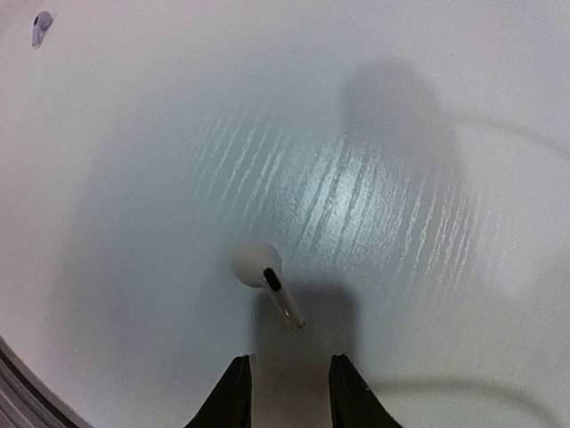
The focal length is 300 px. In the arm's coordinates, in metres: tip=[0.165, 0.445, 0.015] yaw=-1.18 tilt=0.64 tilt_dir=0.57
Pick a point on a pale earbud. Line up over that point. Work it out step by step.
Pale earbud: pixel (256, 253)
Spot straight below the gripper: (291, 366)
Error right in the picture ≈ -0.011 m
Error up in the picture ≈ 0.040 m
Picture right, in the arm's axes = (cos(yaw), sin(yaw)) = (cos(-1.18), sin(-1.18)) = (0.381, -0.925)
Picture up, in the arm's axes = (-sin(yaw), cos(yaw)) = (0.925, 0.381)
Move = error right * picture right + error up * picture up = -0.011 * (0.381, -0.925) + 0.040 * (0.925, 0.381) = (0.033, 0.025) m
New position = tip + move = (0.165, 0.445) + (0.033, 0.025) = (0.198, 0.470) m
Distance to move = sqrt(0.033^2 + 0.025^2) = 0.041 m
Already lined up (within 0.02 m)? 0.041 >= 0.02, so no
